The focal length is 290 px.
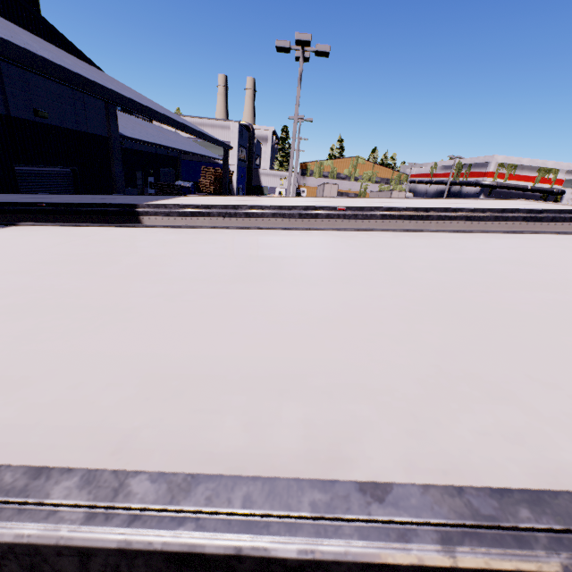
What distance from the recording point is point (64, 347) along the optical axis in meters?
0.90

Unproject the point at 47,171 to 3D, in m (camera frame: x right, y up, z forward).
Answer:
(-9.46, 4.56, 11.36)

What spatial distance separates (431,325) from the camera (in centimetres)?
105

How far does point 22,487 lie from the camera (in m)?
0.47

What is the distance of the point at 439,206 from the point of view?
5.59 meters

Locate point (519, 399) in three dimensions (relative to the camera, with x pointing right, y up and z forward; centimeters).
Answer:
(57, -28, 70)

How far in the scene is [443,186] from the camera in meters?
61.2

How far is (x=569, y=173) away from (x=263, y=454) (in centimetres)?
6783

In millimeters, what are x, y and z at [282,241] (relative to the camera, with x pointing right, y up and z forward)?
(-26, 371, 2396)

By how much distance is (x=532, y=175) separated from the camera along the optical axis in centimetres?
4688

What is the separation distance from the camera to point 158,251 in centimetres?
204

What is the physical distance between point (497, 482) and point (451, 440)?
93 mm

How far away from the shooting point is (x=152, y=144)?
18.4 meters

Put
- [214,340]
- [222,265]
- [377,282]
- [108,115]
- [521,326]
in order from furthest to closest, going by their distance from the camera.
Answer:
[108,115] → [222,265] → [377,282] → [521,326] → [214,340]

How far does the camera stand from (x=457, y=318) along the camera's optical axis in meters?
1.10

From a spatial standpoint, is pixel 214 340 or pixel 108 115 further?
pixel 108 115

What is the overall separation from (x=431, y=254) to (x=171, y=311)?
1777mm

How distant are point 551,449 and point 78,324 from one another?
1.37 m

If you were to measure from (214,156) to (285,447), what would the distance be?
36212 mm

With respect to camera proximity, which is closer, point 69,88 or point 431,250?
point 431,250

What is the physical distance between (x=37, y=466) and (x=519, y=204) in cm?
816

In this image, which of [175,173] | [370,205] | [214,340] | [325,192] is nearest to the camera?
[214,340]

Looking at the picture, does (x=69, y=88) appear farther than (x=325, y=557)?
Yes
